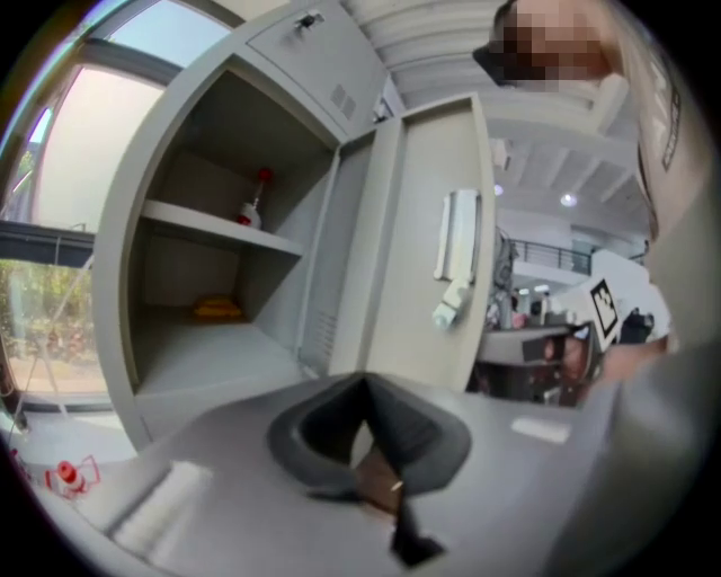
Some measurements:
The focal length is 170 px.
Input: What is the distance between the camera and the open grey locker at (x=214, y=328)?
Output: In this image, the depth of the open grey locker at (x=214, y=328) is roughly 306 millimetres.
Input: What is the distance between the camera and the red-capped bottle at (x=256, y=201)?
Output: In this image, the depth of the red-capped bottle at (x=256, y=201) is roughly 393 millimetres.
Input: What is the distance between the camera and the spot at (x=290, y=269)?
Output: In this image, the depth of the spot at (x=290, y=269) is roughly 328 millimetres.
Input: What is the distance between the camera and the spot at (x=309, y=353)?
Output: In this image, the depth of the spot at (x=309, y=353) is roughly 279 millimetres.
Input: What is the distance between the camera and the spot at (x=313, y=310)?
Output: In this image, the depth of the spot at (x=313, y=310) is roughly 282 millimetres.
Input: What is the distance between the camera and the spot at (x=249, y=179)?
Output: In this image, the depth of the spot at (x=249, y=179) is roughly 425 millimetres.
